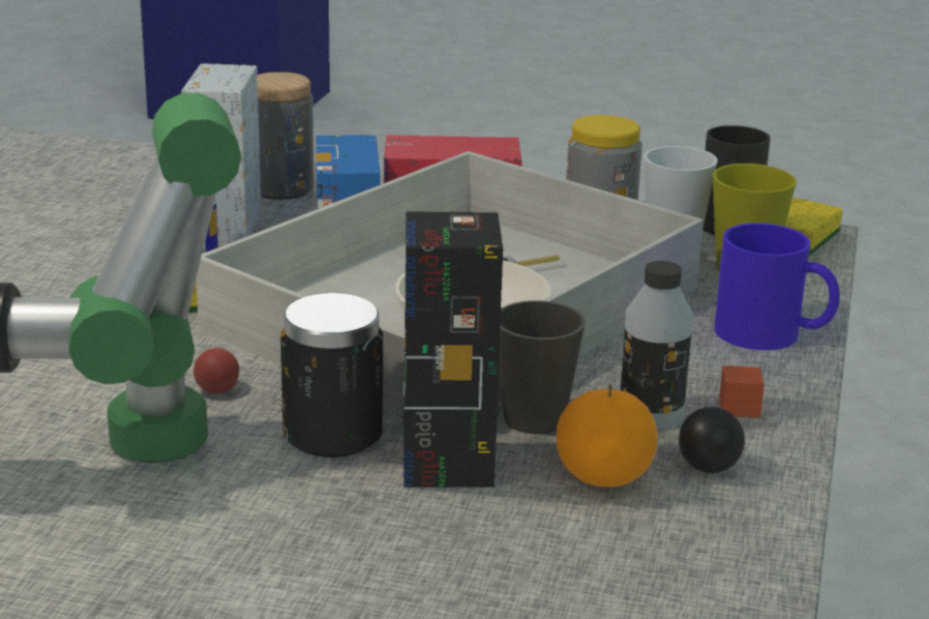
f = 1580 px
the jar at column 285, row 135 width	0.06 meters
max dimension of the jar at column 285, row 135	0.14 meters
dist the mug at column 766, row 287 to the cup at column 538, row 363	0.28 meters
